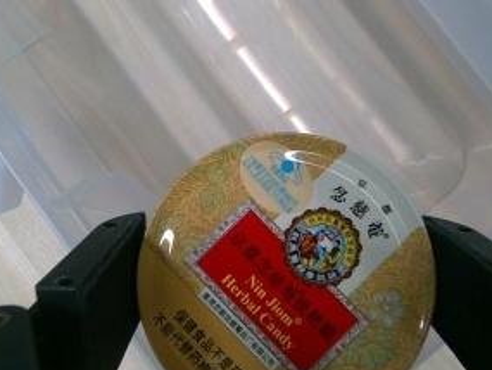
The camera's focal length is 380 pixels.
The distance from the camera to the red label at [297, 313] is 3 inches.
